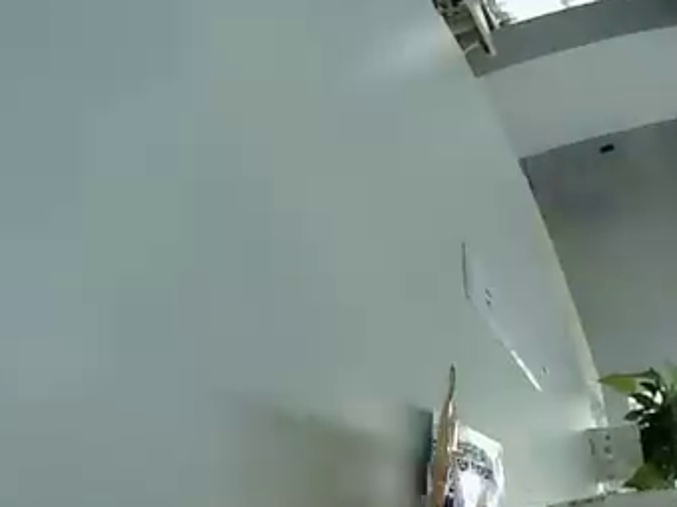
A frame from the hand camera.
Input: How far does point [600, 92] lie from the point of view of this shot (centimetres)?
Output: The depth is 206.5 centimetres.
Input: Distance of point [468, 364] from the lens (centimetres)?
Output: Maybe 25.7 centimetres.
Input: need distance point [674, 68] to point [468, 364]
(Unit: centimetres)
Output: About 267.3 centimetres, straight-line.
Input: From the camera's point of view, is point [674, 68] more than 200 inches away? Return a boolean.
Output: False
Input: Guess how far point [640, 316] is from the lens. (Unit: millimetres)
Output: I'd say 2079 millimetres.
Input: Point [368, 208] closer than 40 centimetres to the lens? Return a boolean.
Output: True
